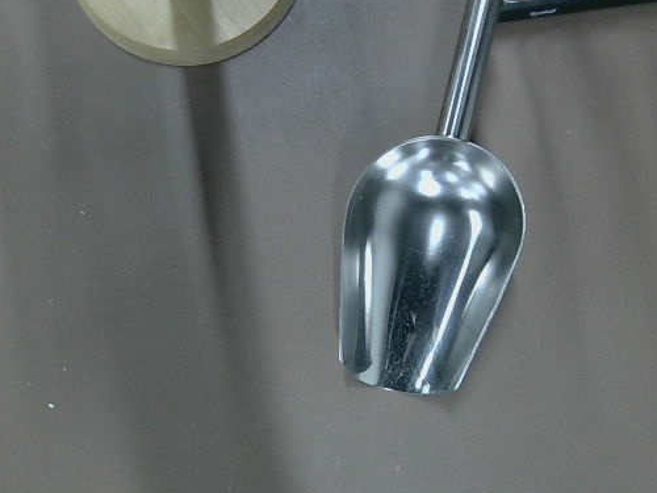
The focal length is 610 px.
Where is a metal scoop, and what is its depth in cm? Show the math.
Position in the image: (430, 280)
Endpoints: (368, 167), (519, 192)
Size in the image = √((519 − 368)² + (192 − 167)²) = 153 px
Actual size ≈ 8.2 cm
Depth = focal length × actual size ÷ size in the image = 610 × 8.2 ÷ 153 = 32.7 cm
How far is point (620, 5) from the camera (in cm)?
36.7
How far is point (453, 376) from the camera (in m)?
0.34
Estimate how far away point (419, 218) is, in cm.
33.3
